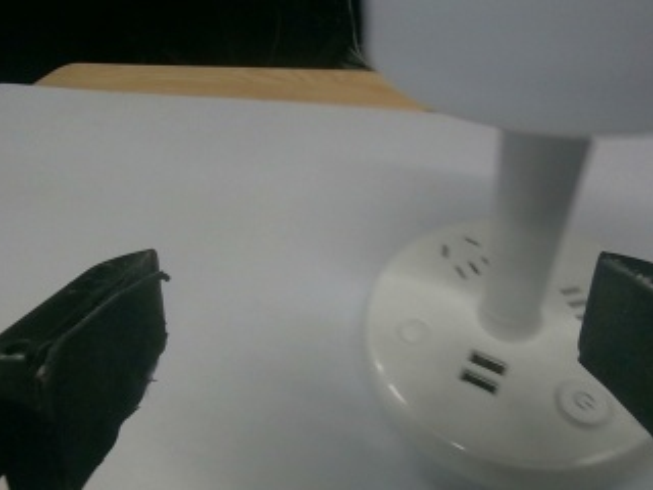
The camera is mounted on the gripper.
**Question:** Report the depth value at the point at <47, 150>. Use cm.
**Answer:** Looks like 40.3 cm.

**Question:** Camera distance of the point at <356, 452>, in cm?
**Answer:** Roughly 18.1 cm.

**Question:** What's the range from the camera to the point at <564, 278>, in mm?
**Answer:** Estimated at 183 mm.

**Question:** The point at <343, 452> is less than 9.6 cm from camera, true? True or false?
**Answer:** false

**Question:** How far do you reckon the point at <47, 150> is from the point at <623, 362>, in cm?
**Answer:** I get 46.0 cm.

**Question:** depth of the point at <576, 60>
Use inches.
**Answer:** I'd say 2.7 in.

